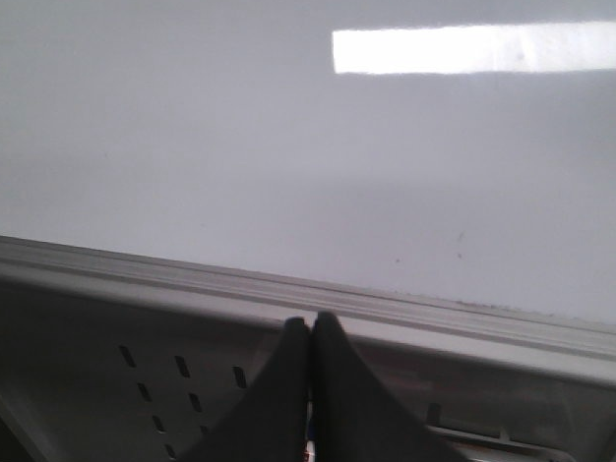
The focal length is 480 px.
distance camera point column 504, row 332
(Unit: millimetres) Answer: It's about 193 millimetres away.
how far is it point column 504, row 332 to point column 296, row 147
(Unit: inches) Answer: About 4.5 inches apart.
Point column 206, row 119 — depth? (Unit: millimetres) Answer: The depth is 213 millimetres.
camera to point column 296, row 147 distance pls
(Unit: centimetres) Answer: Around 20.5 centimetres.
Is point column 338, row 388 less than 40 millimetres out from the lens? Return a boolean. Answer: false
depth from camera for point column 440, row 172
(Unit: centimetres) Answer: Roughly 19.2 centimetres.
